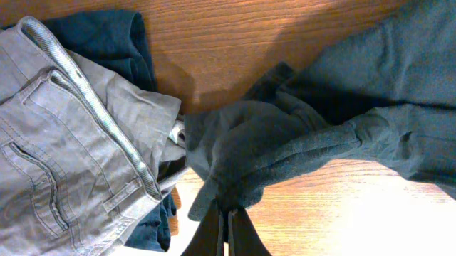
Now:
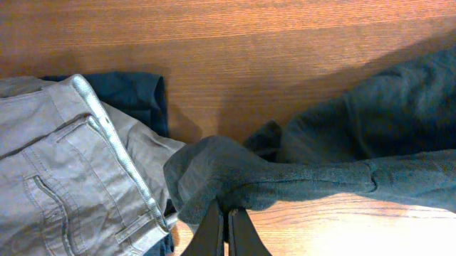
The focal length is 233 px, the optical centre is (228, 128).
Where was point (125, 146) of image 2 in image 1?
[103, 104]
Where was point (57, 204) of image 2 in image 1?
[43, 171]
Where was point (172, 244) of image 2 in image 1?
[173, 207]
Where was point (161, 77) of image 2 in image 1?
[138, 15]
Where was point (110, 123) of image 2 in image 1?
[82, 78]
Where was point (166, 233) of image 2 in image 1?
[158, 200]
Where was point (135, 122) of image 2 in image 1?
[112, 75]
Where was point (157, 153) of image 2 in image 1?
[140, 111]
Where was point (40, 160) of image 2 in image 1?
[10, 125]
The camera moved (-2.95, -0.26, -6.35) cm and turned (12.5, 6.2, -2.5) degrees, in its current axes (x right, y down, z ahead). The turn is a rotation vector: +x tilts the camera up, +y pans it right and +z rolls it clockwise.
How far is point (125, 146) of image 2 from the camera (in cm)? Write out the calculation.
Match in image 1: (103, 104)
Lens distortion: small
Without the rotation = (103, 104) rotated by (-12.5, -6.2, 2.5) degrees = (69, 149)
Disparity in x = 69 - 125 = -56 px
Pixels from centre = 69 - 228 = -159 px
Depth = (focal length * move right - pixels from centre * move ahead) / disparity = (233 * (-2.95) - (-159) * (-6.35)) / (-56) = (-687.35 - 1009.65) / (-56) = -1697 / (-56) = 30.3 cm
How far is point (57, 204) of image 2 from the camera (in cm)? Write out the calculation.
Match in image 1: (43, 171)
Lens distortion: small
Without the rotation = (43, 171) rotated by (-12.5, -6.2, 2.5) degrees = (-21, 224)
Disparity in x = -21 - 57 = -78 px
Pixels from centre = -21 - 228 = -249 px
Depth = (focal length * move right - pixels from centre * move ahead) / disparity = (233 * (-2.95) - (-249) * (-6.35)) / (-78) = (-687.35 - 1581.15) / (-78) = -2268.5 / (-78) = 29.1 cm
